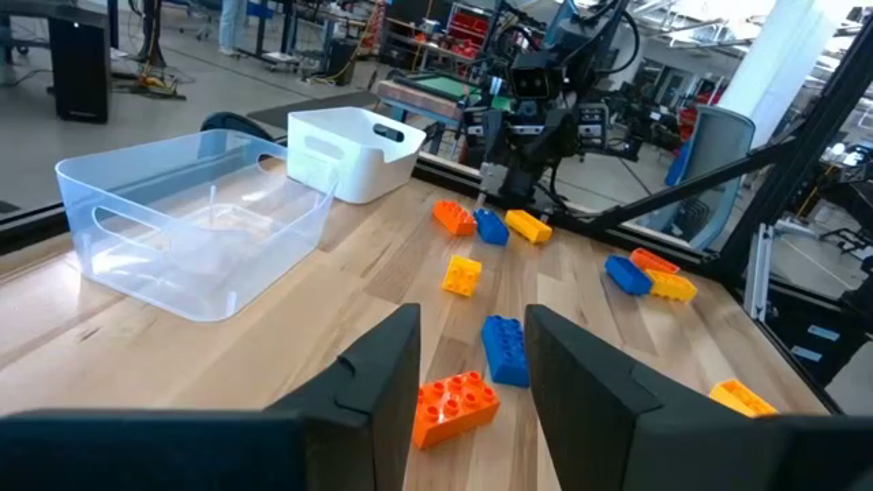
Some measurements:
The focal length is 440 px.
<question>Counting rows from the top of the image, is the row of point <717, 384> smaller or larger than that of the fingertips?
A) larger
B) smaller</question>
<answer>A</answer>
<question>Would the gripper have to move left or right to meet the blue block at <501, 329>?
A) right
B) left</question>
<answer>A</answer>
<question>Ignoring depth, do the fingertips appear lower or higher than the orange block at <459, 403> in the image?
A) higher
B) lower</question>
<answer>A</answer>
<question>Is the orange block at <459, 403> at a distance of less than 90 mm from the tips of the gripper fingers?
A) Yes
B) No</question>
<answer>B</answer>
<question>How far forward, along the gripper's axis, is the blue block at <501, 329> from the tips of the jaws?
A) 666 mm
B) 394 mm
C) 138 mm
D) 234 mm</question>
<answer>D</answer>
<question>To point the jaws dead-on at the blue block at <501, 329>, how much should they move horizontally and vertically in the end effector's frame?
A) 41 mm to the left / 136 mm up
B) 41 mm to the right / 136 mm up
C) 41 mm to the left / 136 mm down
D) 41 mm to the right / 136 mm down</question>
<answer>D</answer>
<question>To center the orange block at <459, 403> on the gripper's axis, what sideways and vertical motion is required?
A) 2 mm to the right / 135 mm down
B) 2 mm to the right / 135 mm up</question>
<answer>A</answer>
